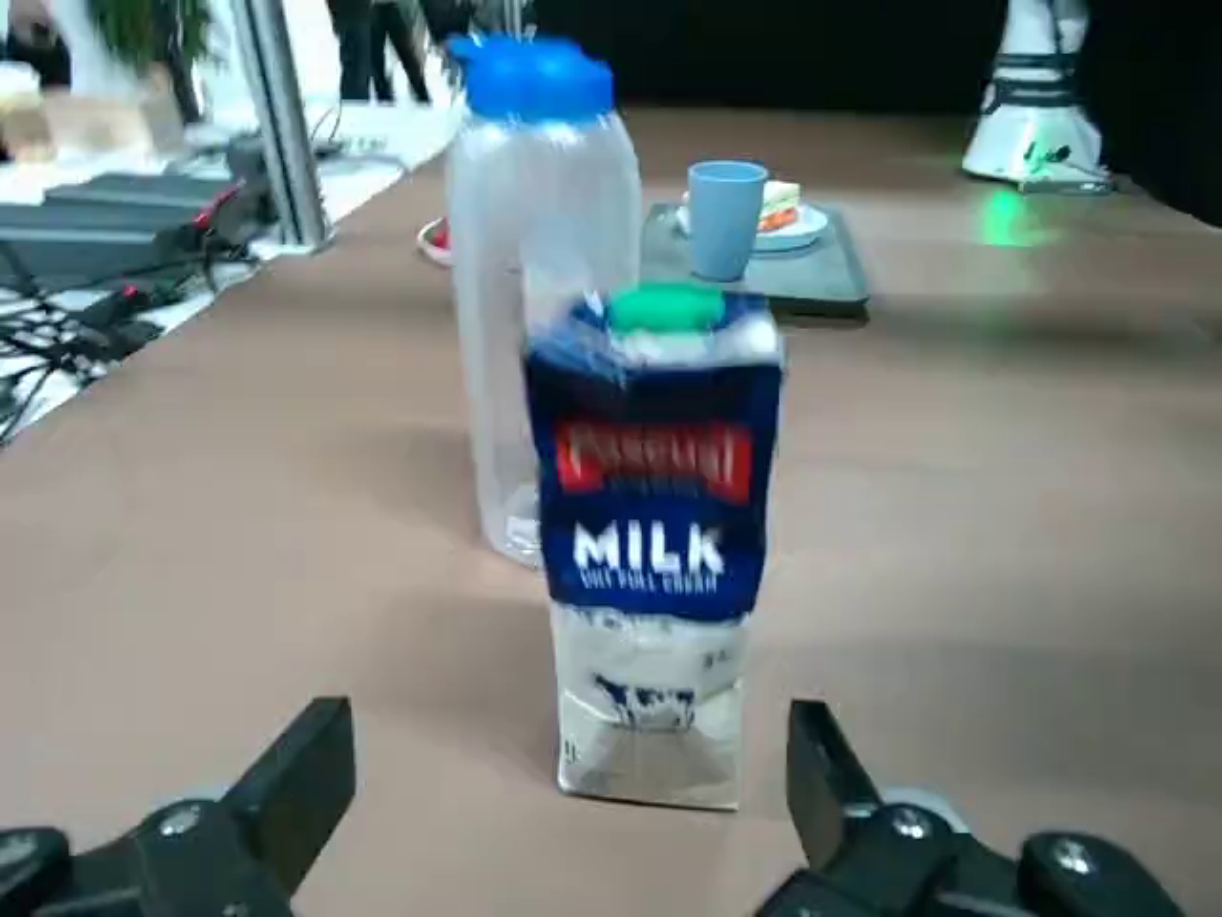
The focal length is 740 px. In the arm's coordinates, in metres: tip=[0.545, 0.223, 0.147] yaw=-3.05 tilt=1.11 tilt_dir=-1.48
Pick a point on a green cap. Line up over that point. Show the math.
Green cap: pixel (655, 306)
Going straight down, the gripper lands: below the picture
Offset right in the picture ~ 0.020 m
Offset up in the picture ~ 0.115 m
Picture right, in the arm's axes = (cos(yaw), sin(yaw)) = (cos(-3.05), sin(-3.05)) = (-0.996, -0.091)
Picture up, in the arm's axes = (-sin(yaw), cos(yaw)) = (0.091, -0.996)
Move = offset right * picture right + offset up * picture up = 0.020 * (-0.996, -0.091) + 0.115 * (0.091, -0.996) = (-0.009, -0.116) m
New position = tip + move = (0.545, 0.223) + (-0.009, -0.116) = (0.536, 0.107) m
Distance to move = sqrt((-0.009)**2 + (-0.116)**2) = 0.116 m
Lined up to begin with (within 0.02 m)? 0.116 >= 0.02, so no
